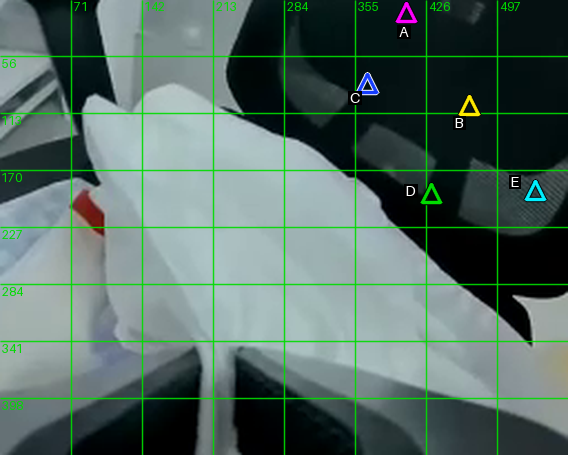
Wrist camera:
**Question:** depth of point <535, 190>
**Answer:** about 276 millimeters

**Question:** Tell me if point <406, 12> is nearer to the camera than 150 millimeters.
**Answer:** no

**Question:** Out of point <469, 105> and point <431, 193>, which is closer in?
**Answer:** point <469, 105>

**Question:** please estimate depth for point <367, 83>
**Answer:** about 327 millimeters

